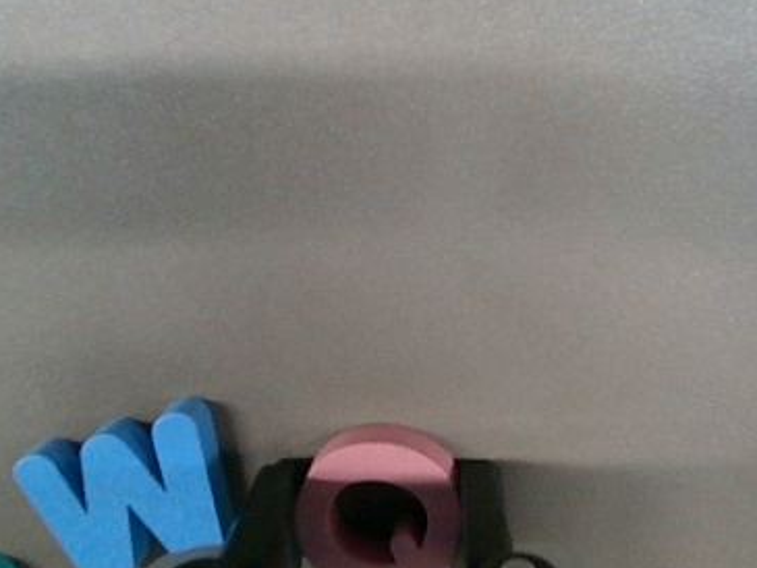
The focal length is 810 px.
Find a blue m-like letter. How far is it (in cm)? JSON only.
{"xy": [133, 484], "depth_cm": 15.2}
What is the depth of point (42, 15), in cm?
14.2
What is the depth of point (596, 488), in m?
0.154
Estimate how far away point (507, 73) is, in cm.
13.9
